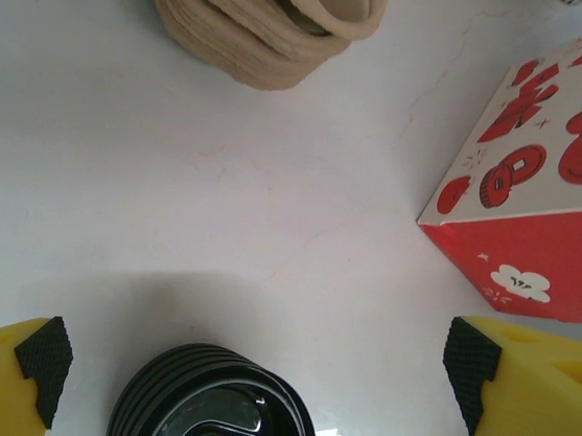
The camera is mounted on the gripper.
<question>Left of the end effector or right of it, where's the cardboard napkin box seen at (x=504, y=211)?</question>
<answer>right</answer>
<question>Is my end effector aligned on the brown pulp cup carrier inside 3 cm?</question>
<answer>nope</answer>
<question>Tell me the distance between the camera and the brown pulp cup carrier.</question>
<answer>18.7 cm</answer>
<question>How much further along its pointing direction must the tool tip go to reach the level of the cardboard napkin box seen at (x=504, y=211)?</question>
<answer>15.3 cm</answer>
